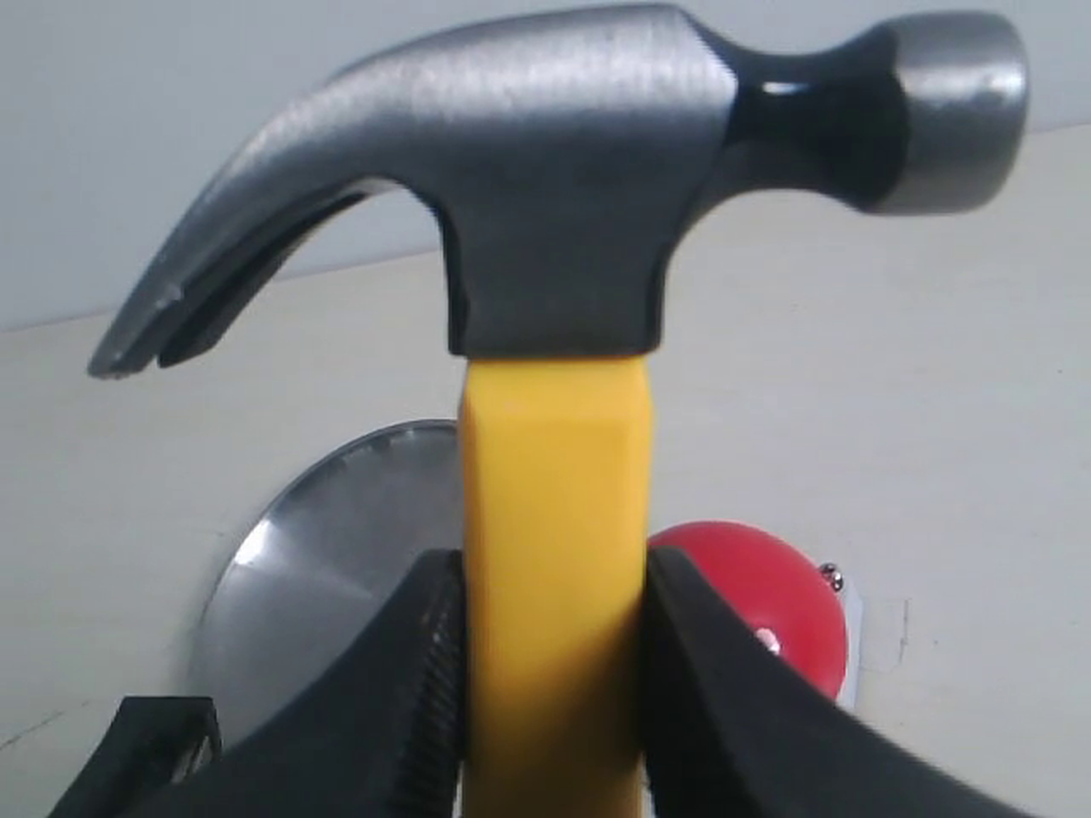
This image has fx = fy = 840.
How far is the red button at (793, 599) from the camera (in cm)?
30.4
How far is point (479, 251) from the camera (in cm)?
8.8
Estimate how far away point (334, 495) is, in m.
0.50
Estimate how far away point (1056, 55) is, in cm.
42.7
